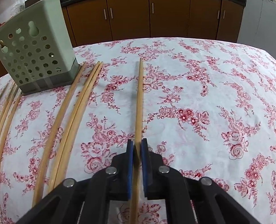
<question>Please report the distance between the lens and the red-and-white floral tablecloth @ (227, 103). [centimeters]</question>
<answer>Somewhere near 16.0 centimetres.</answer>
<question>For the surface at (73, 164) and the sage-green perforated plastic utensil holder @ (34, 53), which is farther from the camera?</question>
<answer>The sage-green perforated plastic utensil holder @ (34, 53), it's more distant.</answer>
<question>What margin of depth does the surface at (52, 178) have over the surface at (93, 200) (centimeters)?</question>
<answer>Approximately 5.6 centimetres.</answer>
